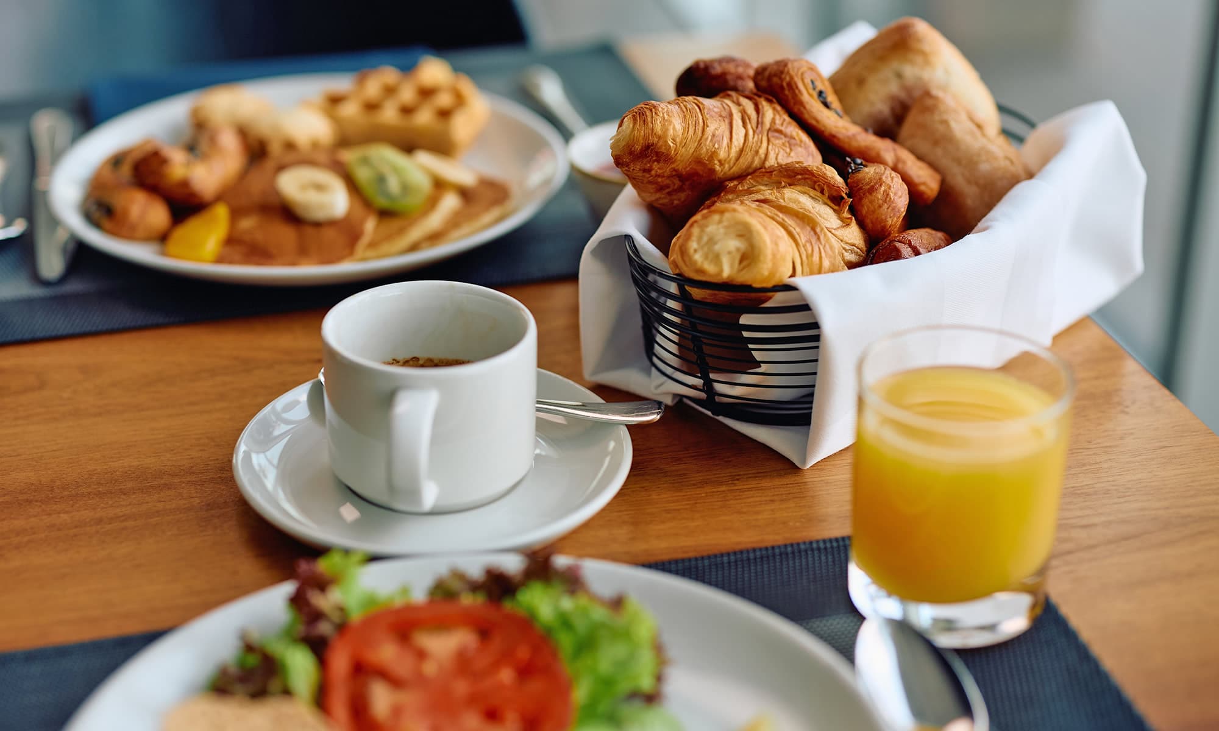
1. Depth estimate for the white salad plate at [167, 120], please.
The camera is 90.7 cm from the white salad plate at [167, 120].
2. Say the depth of the black wire bread basket at [739, 339].
57.7 cm, roughly.
3. Give the 3D distance separating the white saucer at [375, 530] and the white salad plate at [167, 120].
~46.6 cm
4. Tell me if the drinking glass at [957, 481] would slide into a 3 cm opening without touching the sides. Reply YES or NO.
NO.
5. How far does the camera sit from the drinking glass at [957, 481]?
Estimated at 47.4 cm.
